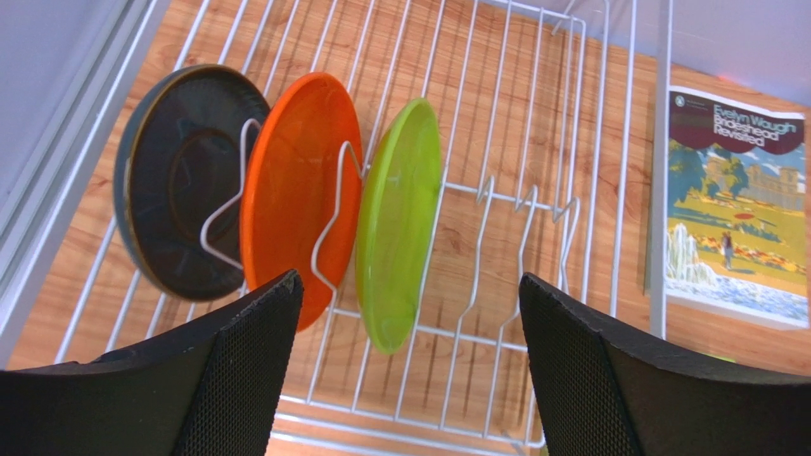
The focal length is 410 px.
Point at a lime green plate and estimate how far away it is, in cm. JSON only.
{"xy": [400, 219], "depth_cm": 21.7}
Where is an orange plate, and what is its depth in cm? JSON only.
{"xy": [295, 180], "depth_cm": 21.2}
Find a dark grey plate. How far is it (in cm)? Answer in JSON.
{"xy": [180, 180], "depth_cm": 22.5}
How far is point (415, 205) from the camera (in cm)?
24.0
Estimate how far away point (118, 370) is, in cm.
6.2
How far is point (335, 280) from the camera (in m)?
0.278
